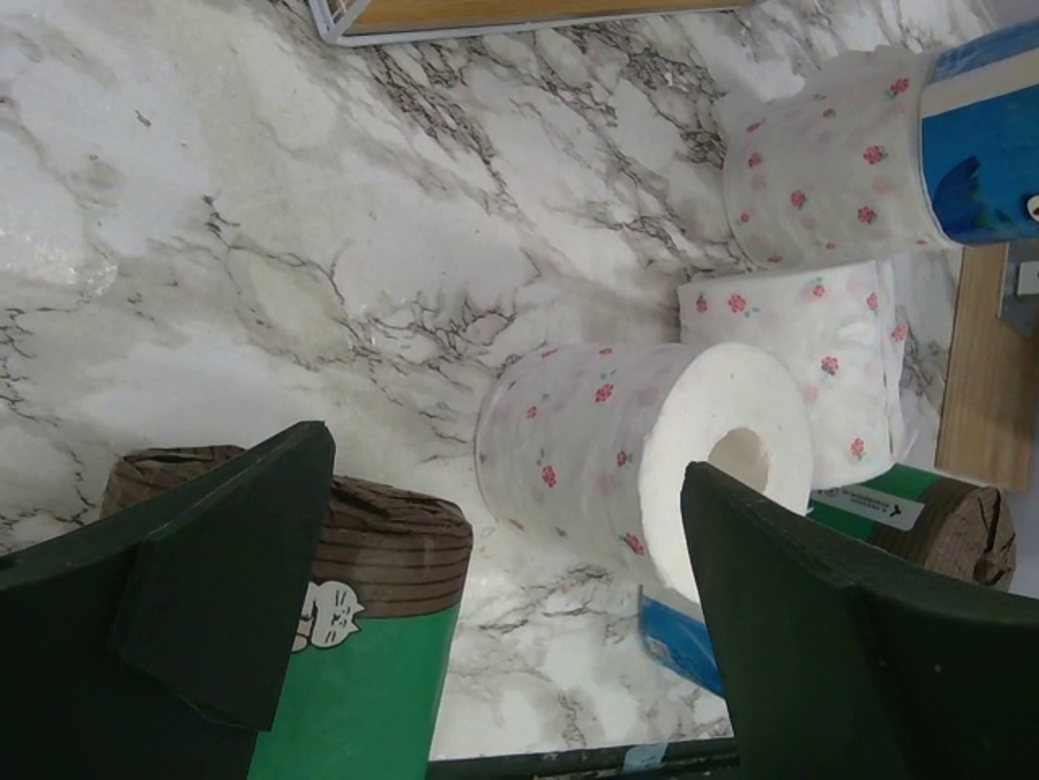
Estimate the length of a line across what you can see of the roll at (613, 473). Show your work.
Actual span ≈ 15.3 cm
Endpoints: (478, 475), (810, 471)
Apparent span = sqrt((810 - 478)^2 + (475 - 471)^2) = 332 px
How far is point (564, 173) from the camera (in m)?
0.340
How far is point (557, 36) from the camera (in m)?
0.334
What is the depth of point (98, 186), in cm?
22.2
